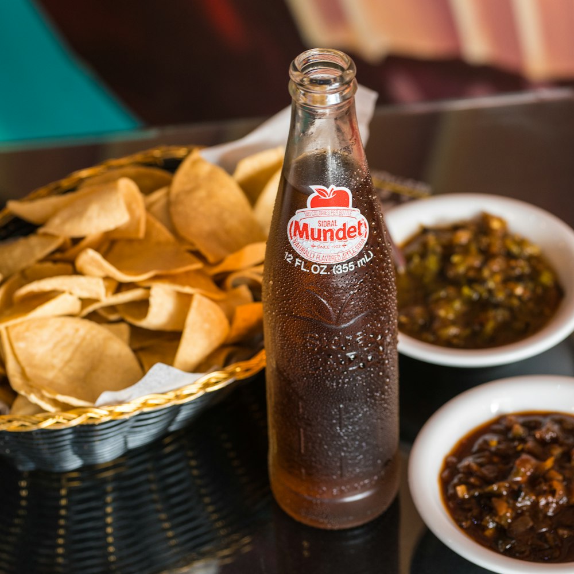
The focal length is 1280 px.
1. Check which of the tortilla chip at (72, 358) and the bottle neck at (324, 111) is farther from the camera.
The tortilla chip
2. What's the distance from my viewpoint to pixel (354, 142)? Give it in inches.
Approx. 22.5 inches
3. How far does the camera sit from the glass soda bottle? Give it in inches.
Approx. 23.7 inches
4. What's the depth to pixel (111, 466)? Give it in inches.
Approx. 28.4 inches
